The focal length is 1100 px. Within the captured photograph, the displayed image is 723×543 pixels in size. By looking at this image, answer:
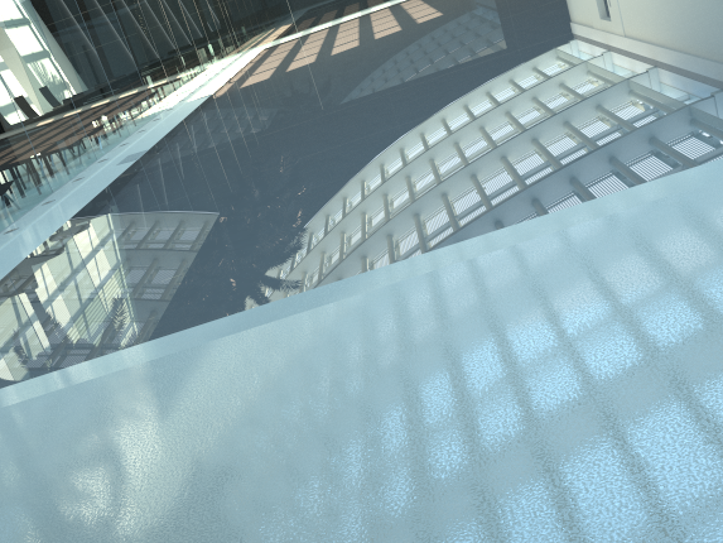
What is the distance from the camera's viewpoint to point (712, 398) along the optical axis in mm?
3336

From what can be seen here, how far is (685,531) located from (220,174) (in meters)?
10.2

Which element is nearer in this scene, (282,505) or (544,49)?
(282,505)

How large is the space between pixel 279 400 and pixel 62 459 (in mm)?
1023

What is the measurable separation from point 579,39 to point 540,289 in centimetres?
911

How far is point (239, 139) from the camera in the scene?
49.9 ft

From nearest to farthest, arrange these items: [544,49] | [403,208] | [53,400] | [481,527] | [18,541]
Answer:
[481,527]
[18,541]
[53,400]
[403,208]
[544,49]

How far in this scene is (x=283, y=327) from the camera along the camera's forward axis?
18.6 ft

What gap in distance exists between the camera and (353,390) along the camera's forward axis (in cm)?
443

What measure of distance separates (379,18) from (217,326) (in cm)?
2874

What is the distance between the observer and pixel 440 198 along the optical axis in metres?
7.59

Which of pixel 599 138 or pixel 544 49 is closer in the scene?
pixel 599 138

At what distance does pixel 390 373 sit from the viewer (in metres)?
4.49

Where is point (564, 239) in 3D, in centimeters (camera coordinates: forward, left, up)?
(553, -101, 15)

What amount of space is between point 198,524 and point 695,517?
1.71 m

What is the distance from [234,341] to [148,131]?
16117 mm

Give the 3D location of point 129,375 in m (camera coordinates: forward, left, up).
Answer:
(5.74, 1.20, -0.54)

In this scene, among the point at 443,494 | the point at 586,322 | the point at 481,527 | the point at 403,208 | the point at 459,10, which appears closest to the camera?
the point at 481,527

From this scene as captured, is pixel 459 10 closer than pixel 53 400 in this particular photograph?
No

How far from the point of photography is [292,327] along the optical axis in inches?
221

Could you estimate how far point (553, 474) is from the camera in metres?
3.19

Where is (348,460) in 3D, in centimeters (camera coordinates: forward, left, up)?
(378, 5, -65)

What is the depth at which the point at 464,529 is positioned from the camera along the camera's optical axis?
304cm
